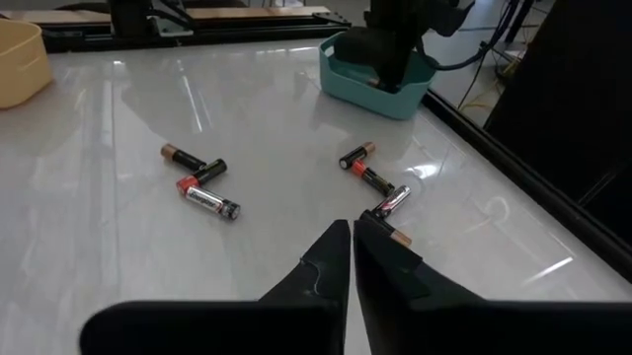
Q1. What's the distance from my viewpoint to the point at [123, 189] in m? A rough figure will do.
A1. 0.29

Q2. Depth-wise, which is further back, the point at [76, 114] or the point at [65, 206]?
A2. point at [76, 114]

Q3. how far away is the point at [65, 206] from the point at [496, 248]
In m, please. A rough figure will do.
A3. 0.38

